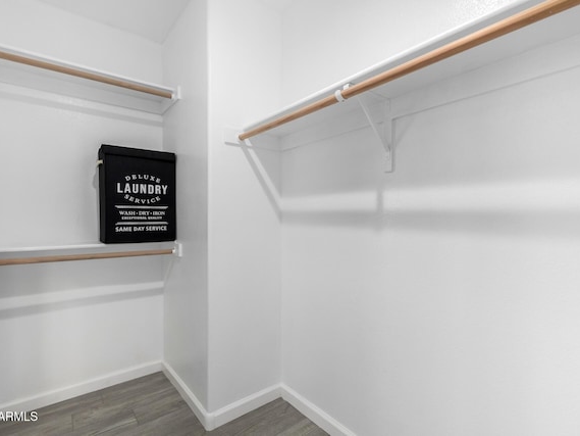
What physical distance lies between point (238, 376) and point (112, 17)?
2.31 metres

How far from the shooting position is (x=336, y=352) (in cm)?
154

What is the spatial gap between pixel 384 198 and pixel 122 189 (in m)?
1.43

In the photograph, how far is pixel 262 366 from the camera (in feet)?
5.97

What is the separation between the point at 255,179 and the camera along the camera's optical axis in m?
1.77

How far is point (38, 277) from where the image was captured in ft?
5.84

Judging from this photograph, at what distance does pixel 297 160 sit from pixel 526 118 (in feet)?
3.58

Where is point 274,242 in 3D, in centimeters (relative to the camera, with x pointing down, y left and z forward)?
(15, 9, 186)

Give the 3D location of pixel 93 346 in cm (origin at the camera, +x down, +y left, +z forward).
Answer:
(82, 126, 195)

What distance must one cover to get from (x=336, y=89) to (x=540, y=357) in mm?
1085

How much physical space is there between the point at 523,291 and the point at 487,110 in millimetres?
590

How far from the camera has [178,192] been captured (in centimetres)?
194

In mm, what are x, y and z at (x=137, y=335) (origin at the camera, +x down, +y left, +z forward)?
(808, 1055, 2103)

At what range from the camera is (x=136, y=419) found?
167 cm

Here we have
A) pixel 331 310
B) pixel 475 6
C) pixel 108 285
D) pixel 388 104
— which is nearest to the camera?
pixel 475 6

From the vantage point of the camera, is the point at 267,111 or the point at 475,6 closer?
the point at 475,6

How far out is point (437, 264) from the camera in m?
1.14

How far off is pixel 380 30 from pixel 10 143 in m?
2.03

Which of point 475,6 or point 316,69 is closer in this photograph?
point 475,6

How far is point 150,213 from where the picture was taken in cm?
185

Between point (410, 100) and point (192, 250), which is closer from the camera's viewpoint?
point (410, 100)

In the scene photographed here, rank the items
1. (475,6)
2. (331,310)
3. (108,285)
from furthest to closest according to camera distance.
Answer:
(108,285)
(331,310)
(475,6)

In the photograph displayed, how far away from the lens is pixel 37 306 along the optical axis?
70.2 inches
